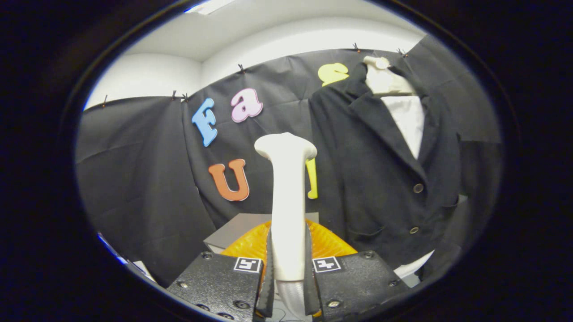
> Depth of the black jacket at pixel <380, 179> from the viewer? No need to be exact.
approximately 24 centimetres
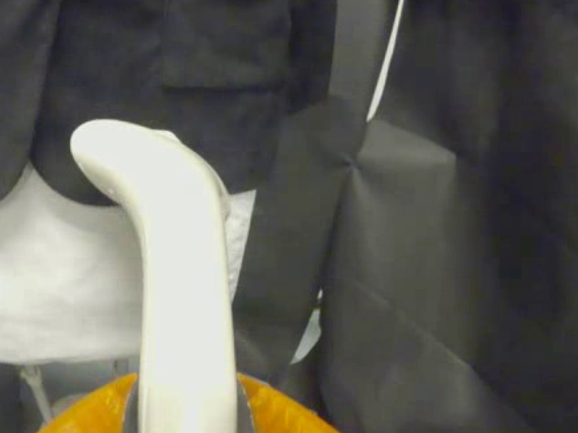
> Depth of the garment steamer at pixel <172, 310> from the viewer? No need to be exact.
approximately 12 centimetres
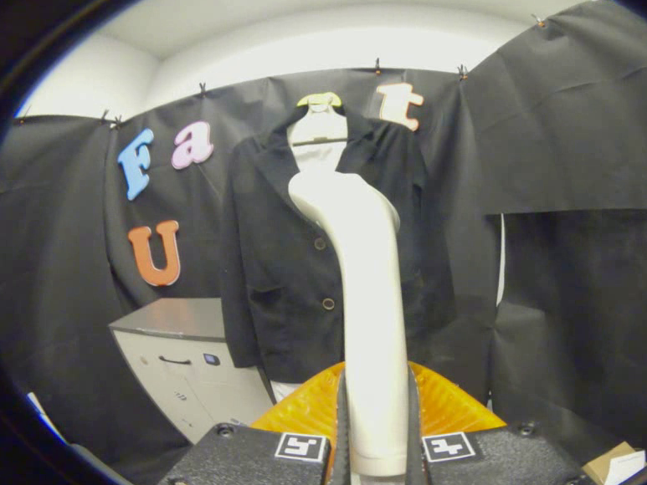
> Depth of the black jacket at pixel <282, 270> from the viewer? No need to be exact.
approximately 51 centimetres
